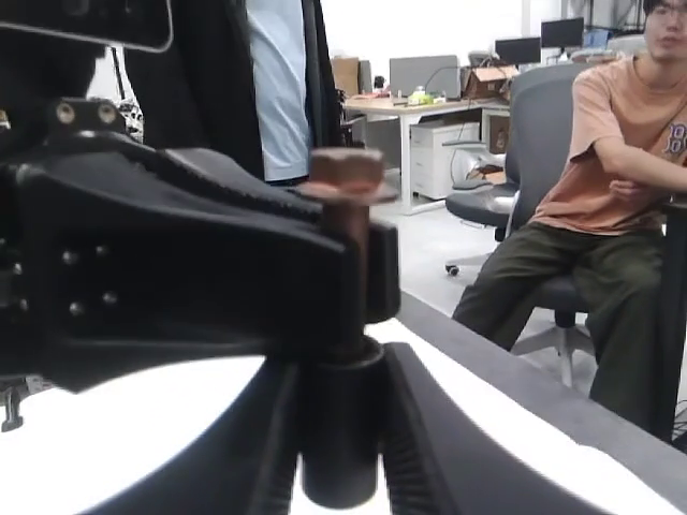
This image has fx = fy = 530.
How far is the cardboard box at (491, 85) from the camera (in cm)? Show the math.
Physical span ≈ 20.1 cm
Opposite edges: (491, 67), (491, 98)
Span in pixels = 98 - 67 = 31 px
Depth = focal length · physical span / span in pixels = 530 · 20.1 / 31 = 343.6 cm
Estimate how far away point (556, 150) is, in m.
1.73
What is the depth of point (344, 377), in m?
0.10
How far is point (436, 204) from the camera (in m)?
3.61
